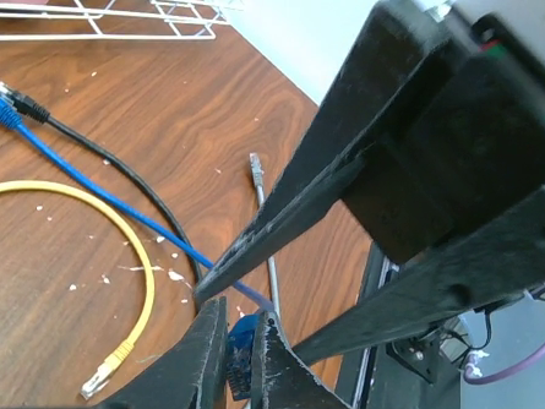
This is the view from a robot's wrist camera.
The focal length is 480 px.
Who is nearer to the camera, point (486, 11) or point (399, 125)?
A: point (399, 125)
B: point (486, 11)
B: point (486, 11)
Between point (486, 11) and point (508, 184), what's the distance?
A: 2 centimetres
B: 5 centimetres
B: 5 centimetres
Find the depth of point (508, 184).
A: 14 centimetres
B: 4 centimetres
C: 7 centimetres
A: 14 centimetres
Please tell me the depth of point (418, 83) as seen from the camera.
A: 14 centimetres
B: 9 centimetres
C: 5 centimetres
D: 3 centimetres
A: 14 centimetres
